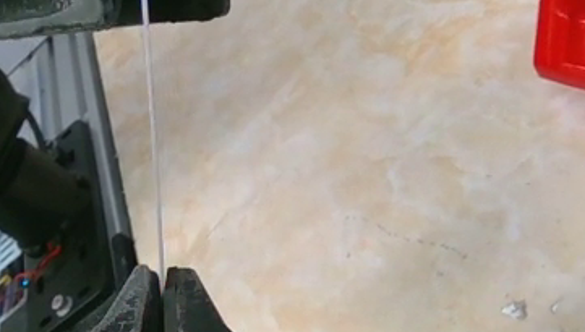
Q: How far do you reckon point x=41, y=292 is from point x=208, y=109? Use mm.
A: 167 mm or so.
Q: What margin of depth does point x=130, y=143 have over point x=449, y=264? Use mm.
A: It's 207 mm farther away.
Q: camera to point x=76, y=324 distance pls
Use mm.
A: Around 416 mm.
